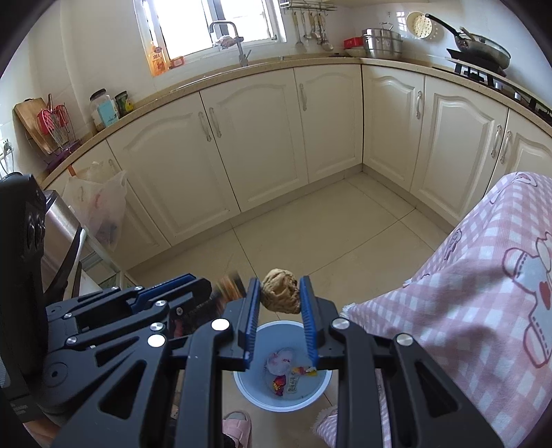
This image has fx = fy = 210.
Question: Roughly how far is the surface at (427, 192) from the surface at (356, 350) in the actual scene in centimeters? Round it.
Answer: about 114 centimeters

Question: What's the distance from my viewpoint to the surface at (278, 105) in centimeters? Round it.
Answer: about 83 centimeters

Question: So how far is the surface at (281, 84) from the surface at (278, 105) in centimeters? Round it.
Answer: about 10 centimeters

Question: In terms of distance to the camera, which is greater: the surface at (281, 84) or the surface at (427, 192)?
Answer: the surface at (427, 192)

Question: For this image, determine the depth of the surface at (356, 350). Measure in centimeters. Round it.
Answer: about 6 centimeters

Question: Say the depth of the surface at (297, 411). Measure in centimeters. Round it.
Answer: about 50 centimeters

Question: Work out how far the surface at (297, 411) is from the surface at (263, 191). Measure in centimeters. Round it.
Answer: about 101 centimeters

